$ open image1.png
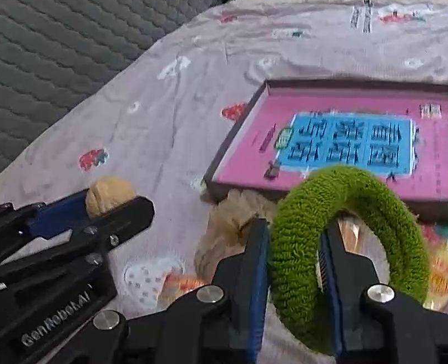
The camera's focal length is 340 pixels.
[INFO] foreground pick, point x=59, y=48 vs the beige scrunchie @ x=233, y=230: The beige scrunchie @ x=233, y=230
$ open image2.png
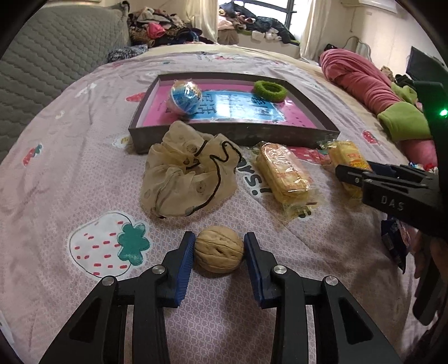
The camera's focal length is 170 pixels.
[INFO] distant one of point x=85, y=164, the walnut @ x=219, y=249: Point x=85, y=164
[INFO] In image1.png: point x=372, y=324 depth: 6.8 centimeters
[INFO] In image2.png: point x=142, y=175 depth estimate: 16.5 centimeters
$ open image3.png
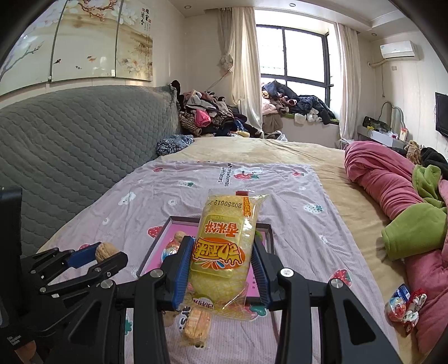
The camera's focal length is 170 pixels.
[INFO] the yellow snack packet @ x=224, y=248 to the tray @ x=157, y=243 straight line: 38.9 centimeters
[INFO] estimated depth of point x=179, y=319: 26.8 centimeters
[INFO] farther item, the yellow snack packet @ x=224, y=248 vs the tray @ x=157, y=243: The tray
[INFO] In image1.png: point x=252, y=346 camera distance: 6.9 centimeters
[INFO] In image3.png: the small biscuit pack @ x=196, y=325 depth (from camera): 23.9 centimeters
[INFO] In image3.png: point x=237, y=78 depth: 209.2 centimeters
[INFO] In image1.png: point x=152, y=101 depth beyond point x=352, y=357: 56.9 centimeters
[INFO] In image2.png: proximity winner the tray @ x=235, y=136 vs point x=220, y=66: The tray @ x=235, y=136
